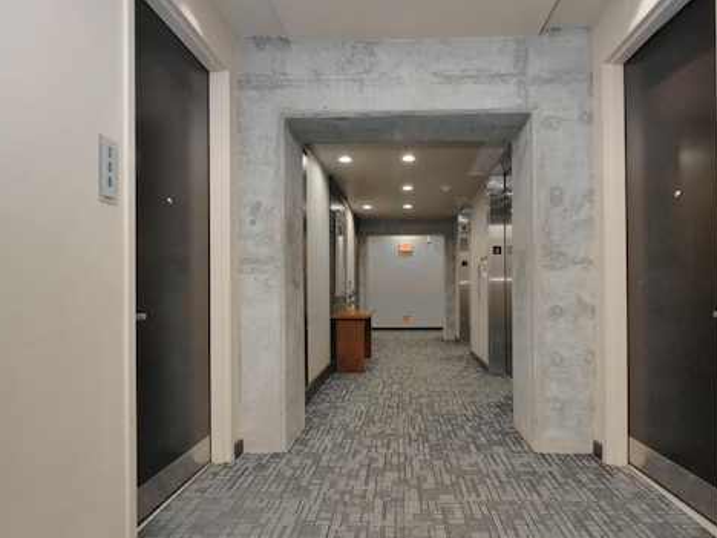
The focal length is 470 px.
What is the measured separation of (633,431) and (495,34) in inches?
109

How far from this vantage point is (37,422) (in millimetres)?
1562

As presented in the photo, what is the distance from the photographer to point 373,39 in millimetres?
3314

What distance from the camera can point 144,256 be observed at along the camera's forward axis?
241 centimetres

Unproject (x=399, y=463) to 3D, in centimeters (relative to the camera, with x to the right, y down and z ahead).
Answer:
(27, 127, 297)

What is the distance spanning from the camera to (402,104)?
326cm

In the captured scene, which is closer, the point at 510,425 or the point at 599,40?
the point at 599,40

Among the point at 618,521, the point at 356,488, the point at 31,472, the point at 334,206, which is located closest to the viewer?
the point at 31,472

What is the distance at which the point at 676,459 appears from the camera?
7.50 feet

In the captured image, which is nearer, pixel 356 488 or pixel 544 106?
pixel 356 488

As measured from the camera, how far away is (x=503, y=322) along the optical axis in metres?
6.06

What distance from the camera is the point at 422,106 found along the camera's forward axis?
324 centimetres

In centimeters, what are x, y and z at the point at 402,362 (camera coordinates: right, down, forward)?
(71, 148, 726)

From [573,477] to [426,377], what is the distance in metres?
3.35

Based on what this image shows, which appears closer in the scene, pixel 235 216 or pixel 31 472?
pixel 31 472

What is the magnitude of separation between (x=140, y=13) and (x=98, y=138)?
0.91 m

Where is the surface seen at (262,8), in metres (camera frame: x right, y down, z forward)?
(-0.57, -1.60, 3.05)

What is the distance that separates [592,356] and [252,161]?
8.79 ft

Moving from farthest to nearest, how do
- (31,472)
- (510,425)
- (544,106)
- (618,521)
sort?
(510,425), (544,106), (618,521), (31,472)

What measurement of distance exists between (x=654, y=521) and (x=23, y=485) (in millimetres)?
2575

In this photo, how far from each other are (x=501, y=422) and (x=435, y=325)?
913 centimetres

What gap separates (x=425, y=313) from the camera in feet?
42.2

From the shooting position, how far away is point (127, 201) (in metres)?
2.09
